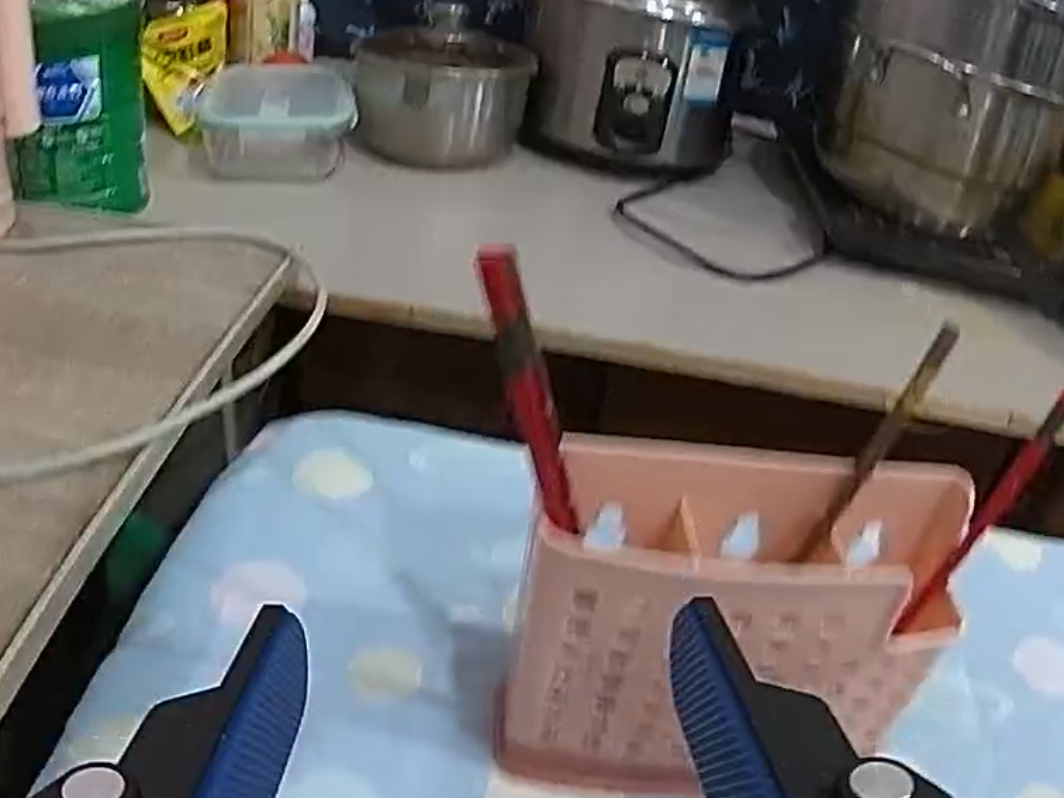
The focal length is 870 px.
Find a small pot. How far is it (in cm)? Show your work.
Position in the image: (446, 90)
Edges: (355, 85), (528, 85)
Span in the image = 528 − 355 = 173 px
Physical span ≈ 16.8 cm
Depth = focal length × physical span / span in the image = 870 × 16.8 / 173 = 84.5 cm
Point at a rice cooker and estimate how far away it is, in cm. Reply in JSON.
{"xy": [641, 7], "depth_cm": 76.1}
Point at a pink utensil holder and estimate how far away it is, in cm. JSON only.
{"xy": [587, 712], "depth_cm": 32.7}
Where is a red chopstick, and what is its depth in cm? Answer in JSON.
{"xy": [1032, 452], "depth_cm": 31.5}
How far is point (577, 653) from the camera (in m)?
0.310
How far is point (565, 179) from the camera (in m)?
0.851
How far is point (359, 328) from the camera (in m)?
0.653
